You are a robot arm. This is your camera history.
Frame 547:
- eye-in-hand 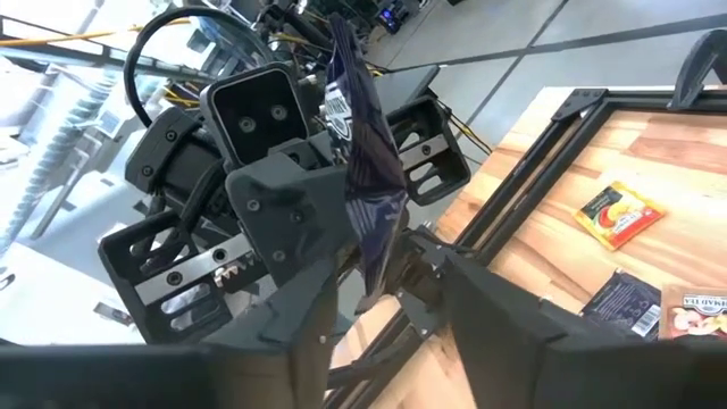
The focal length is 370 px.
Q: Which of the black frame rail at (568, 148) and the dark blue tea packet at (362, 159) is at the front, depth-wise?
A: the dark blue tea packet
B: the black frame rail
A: A
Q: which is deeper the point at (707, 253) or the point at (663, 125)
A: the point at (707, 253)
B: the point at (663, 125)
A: B
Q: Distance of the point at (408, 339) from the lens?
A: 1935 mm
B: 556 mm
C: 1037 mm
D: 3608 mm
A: B
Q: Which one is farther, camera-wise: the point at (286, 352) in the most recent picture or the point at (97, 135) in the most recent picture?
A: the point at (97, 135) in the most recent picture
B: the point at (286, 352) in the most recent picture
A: A
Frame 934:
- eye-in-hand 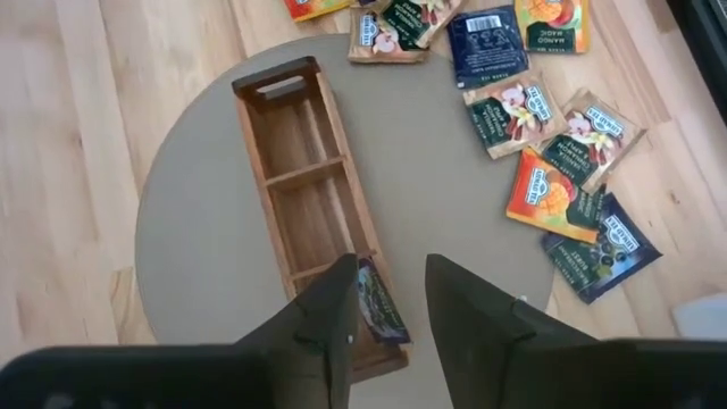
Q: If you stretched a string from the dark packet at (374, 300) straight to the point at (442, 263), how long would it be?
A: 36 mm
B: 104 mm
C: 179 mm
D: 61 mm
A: C
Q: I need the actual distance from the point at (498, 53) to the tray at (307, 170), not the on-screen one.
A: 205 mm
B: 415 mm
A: A
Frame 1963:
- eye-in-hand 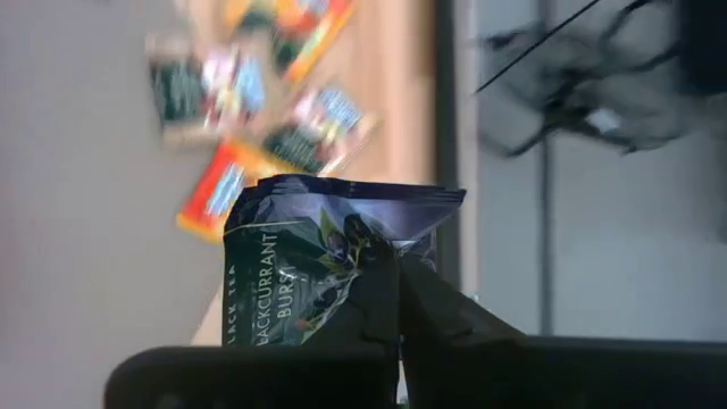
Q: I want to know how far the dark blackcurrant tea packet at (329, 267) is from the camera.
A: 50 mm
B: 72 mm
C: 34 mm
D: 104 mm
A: D
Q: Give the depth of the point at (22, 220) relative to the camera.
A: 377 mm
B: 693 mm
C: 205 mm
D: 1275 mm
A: C
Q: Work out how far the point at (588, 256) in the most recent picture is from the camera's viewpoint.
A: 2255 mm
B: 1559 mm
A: B
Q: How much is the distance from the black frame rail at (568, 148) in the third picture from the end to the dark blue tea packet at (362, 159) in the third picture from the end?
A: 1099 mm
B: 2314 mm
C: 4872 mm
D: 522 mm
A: D
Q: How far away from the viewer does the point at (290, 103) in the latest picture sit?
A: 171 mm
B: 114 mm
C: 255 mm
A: C
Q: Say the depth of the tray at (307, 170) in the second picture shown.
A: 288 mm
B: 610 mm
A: A
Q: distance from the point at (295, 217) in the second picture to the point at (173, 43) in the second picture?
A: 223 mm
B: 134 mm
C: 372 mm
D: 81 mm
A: A
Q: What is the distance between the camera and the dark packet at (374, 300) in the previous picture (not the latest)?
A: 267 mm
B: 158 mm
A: A
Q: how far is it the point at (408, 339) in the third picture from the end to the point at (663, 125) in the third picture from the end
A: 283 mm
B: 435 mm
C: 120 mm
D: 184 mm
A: B
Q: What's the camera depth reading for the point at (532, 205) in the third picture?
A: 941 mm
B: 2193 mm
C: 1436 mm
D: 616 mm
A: C
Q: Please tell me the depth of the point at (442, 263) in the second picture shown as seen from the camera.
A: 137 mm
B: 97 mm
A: B
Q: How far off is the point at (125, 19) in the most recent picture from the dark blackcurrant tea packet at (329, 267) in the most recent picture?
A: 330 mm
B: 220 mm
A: B
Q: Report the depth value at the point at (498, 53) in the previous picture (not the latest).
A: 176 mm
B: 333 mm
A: B
